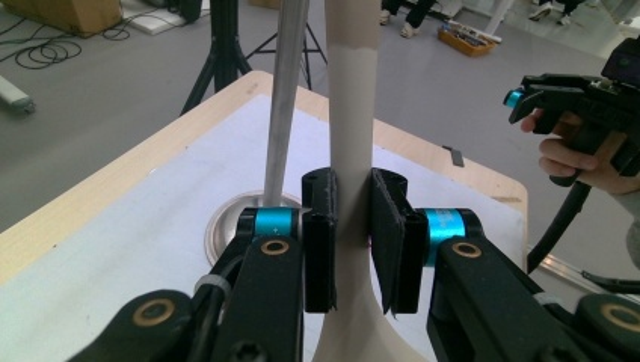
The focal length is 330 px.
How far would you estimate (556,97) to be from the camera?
0.943 ft

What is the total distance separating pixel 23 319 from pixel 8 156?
1235mm

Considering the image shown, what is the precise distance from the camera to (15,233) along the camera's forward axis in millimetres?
368

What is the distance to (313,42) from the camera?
89.68 inches

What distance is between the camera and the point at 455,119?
192.7cm

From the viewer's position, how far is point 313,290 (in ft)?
0.265

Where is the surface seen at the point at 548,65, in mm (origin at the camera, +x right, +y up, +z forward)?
(1989, 1004, 2826)

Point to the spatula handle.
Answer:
[350, 136]

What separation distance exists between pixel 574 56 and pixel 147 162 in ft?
12.981

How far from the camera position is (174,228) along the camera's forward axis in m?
0.393

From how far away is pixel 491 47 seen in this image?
2744 mm

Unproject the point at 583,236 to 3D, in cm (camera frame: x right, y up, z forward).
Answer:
(125.6, -26.3, 154.9)

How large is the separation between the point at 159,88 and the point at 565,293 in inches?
79.05

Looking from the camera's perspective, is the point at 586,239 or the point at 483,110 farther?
the point at 483,110

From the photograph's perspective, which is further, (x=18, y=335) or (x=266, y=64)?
(x=266, y=64)

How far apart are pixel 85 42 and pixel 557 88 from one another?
2.171 metres

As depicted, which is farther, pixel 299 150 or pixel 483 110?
pixel 483 110

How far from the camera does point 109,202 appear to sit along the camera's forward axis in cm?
41.1
